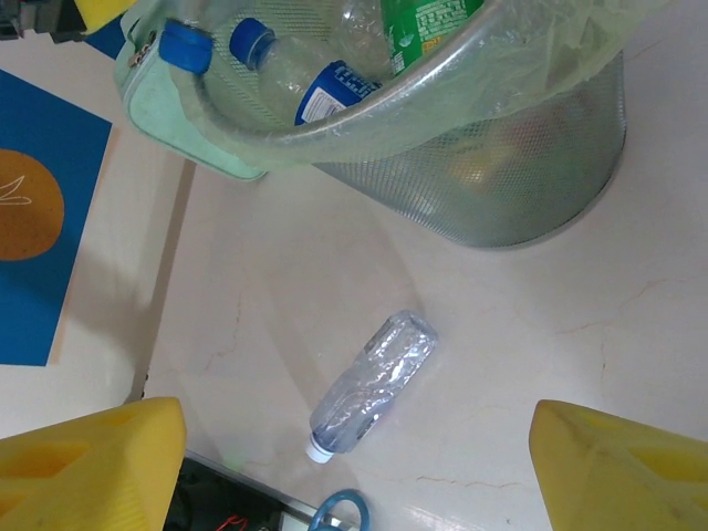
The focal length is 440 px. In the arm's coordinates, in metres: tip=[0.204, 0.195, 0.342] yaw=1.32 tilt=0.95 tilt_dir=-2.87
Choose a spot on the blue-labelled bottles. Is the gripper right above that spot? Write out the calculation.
Blue-labelled bottles: at (322, 93)
Going straight down, the gripper lands at: (586, 412)
Gap right in the picture ≈ -0.095 m
Gap up in the picture ≈ 0.198 m
Picture right, in the arm's axes = (cos(yaw), sin(yaw)) = (cos(1.32), sin(1.32)) = (0.248, 0.969)
Picture up, in the arm's axes = (-sin(yaw), cos(yaw)) = (-0.969, 0.248)
Move = gap right × picture right + gap up × picture up = -0.095 × (0.248, 0.969) + 0.198 × (-0.969, 0.248) = (-0.215, -0.043) m
New position = tip + move = (0.204, 0.195) + (-0.215, -0.043) = (-0.011, 0.152) m
Length of the move = √((-0.215)² + (-0.043)²) = 0.219 m
Lined up (within 0.02 m)? 0.219 ≥ 0.02, so no
